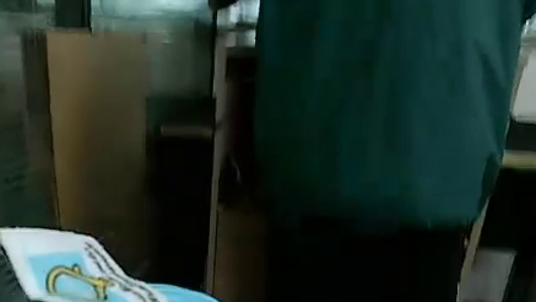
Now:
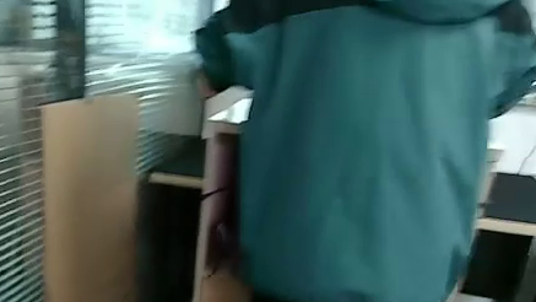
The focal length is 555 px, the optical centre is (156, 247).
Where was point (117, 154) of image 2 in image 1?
[124, 101]
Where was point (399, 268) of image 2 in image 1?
[429, 174]
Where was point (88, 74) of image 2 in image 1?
[92, 11]
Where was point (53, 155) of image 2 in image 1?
[58, 89]
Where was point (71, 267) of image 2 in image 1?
[80, 214]
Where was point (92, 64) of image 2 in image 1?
[96, 1]
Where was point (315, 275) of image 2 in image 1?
[339, 190]
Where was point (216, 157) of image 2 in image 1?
[228, 87]
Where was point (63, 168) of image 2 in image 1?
[68, 107]
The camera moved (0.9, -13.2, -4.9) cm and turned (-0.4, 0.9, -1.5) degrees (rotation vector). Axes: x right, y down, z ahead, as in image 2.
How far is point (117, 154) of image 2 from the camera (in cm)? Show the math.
In image 1: (124, 101)
Lens distortion: small
With the camera's turn undone = (124, 101) rotated by (0.4, -0.9, 1.5) degrees = (119, 96)
Disparity in y = 96 - 154 = -58 px
Pixels from centre = 96 - 247 = -151 px
Depth = (focal length * move down - pixels from centre * move ahead) / disparity = (555 * (-13.2) - (-151) * (-4.9)) / (-58) = (-7326 - 739.9) / (-58) = -8065.9 / (-58) = 139.1 cm
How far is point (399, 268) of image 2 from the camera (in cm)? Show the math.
In image 1: (429, 174)
Lens distortion: small
With the camera's turn undone = (429, 174) rotated by (0.4, -0.9, 1.5) degrees = (420, 178)
Disparity in y = 178 - 268 = -90 px
Pixels from centre = 178 - 247 = -69 px
Depth = (focal length * move down - pixels from centre * move ahead) / disparity = (555 * (-13.2) - (-69) * (-4.9)) / (-90) = (-7326 - 338.1) / (-90) = -7664.1 / (-90) = 85.2 cm
